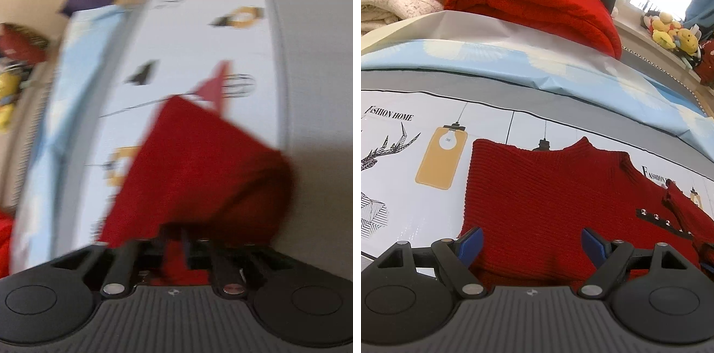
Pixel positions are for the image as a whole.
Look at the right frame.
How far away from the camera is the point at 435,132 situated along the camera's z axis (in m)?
0.31

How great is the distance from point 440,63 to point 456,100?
0.471 ft

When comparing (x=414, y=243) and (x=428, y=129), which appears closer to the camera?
(x=414, y=243)

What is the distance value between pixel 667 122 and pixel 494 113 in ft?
1.70

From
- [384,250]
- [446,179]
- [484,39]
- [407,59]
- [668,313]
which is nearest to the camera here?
[668,313]

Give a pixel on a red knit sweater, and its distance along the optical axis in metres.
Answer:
[552,195], 0.286 metres

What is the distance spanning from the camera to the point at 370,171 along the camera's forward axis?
0.24 m

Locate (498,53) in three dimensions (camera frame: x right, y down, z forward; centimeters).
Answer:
(-10.0, -32.3, 45.5)

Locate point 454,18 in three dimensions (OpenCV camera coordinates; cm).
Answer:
(-21.9, -42.6, 38.6)

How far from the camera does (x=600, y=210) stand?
298 millimetres

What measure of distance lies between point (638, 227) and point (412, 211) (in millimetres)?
348

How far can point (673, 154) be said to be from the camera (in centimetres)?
49.2

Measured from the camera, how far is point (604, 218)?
0.29 meters

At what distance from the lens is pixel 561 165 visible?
1.051ft

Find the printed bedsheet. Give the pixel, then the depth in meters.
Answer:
(390,190), 0.242 meters

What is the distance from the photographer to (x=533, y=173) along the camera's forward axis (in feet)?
0.96

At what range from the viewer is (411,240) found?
22.0 centimetres

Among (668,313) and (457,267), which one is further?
(457,267)

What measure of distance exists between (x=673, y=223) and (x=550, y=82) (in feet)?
1.36
